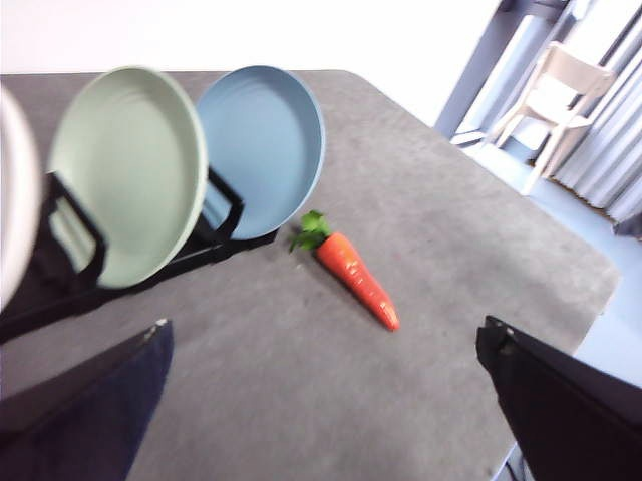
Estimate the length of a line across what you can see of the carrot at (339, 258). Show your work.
True span: about 14.2 cm
Edge pixels: (301, 228), (391, 300)
Span in the image = sqrt((391 - 301)^2 + (300 - 228)^2) = 115 px
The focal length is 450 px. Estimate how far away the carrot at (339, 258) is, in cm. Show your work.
Distance = focal length * true span / span in the image = 450 * 14.2 / 115 = 55.6 cm
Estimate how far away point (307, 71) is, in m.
1.049
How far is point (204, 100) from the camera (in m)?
0.555
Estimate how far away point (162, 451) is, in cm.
35.3
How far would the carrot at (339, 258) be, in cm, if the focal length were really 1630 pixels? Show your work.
Distance = focal length * true span / span in the image = 1630 * 14.2 / 115 = 201.3 cm
